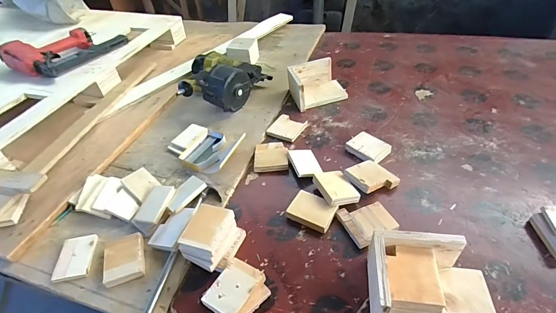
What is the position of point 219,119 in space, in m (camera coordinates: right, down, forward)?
(-0.172, -0.109, 0.941)

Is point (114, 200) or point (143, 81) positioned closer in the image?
point (114, 200)

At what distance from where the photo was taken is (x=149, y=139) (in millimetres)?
898

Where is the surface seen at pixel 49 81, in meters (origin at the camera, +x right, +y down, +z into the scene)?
(-0.682, -0.225, 0.949)

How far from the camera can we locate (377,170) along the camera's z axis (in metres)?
0.716

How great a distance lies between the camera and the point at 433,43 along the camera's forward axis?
3.564ft

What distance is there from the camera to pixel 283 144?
2.802 feet

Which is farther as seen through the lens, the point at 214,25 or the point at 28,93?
the point at 214,25

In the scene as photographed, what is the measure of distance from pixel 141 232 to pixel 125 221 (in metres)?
0.048

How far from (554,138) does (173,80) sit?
3.501 ft

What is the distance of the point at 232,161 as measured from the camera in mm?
808

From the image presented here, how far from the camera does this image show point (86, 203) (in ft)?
2.304

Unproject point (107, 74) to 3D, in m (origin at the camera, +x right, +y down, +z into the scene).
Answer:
(-0.536, -0.259, 1.001)

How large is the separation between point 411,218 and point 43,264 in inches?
29.39

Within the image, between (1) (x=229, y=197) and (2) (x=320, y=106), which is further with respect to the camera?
(2) (x=320, y=106)

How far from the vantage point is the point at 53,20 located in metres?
1.202

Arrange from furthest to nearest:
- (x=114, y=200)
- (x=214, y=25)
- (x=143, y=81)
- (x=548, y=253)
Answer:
(x=214, y=25) > (x=143, y=81) > (x=114, y=200) > (x=548, y=253)

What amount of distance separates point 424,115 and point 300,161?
1.262ft

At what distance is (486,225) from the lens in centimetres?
62.4

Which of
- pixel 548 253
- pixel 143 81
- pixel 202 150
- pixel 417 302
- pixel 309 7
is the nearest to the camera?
pixel 417 302

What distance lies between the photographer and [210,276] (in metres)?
0.585

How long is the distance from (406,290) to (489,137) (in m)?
0.519

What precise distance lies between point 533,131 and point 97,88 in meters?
1.197
